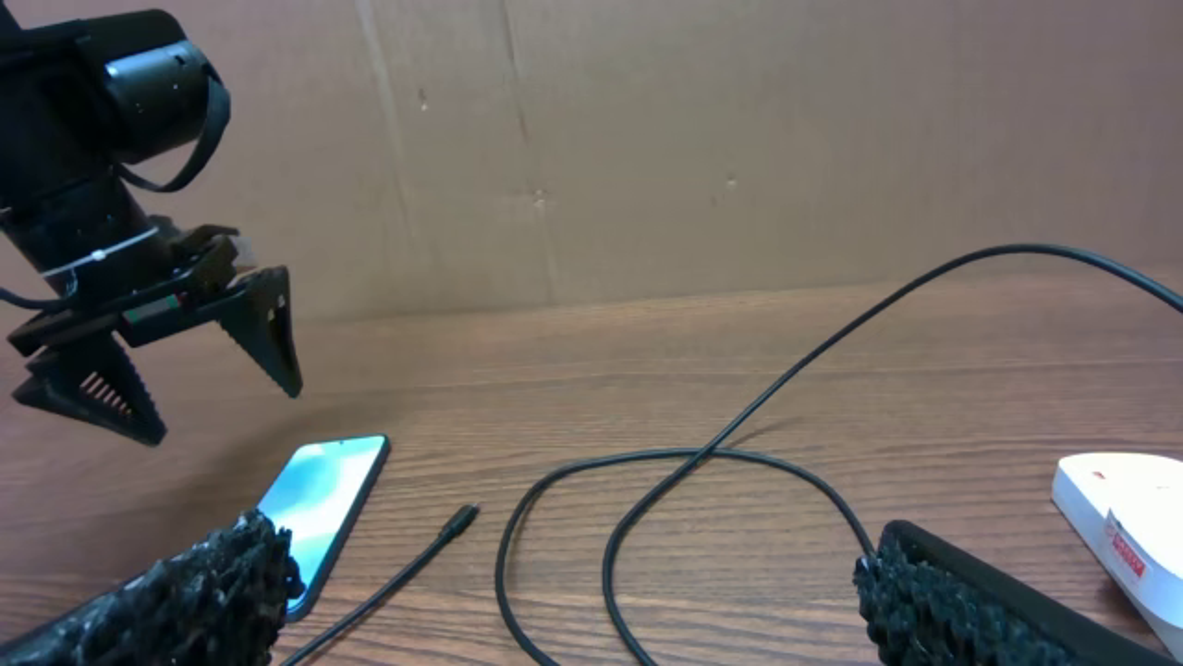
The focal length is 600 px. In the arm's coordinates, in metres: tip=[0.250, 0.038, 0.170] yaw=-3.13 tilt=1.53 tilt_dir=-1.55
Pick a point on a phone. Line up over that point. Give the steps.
Phone: pixel (318, 493)
Where the gripper would land: below the picture
Gap right in the picture ≈ -0.210 m
Gap up in the picture ≈ 0.242 m
Picture right, in the arm's axes = (cos(yaw), sin(yaw)) = (cos(-3.13), sin(-3.13)) = (-1.000, -0.012)
Picture up, in the arm's axes = (-sin(yaw), cos(yaw)) = (0.012, -1.000)
Move = gap right * picture right + gap up * picture up = -0.210 * (-1.000, -0.012) + 0.242 * (0.012, -1.000) = (0.213, -0.239) m
New position = tip + move = (0.250, 0.038) + (0.213, -0.239) = (0.463, -0.201) m
Distance to move = sqrt(0.213^2 + (-0.239)^2) = 0.320 m
Lined up to begin with (within 0.02 m)? 0.320 >= 0.02, so no
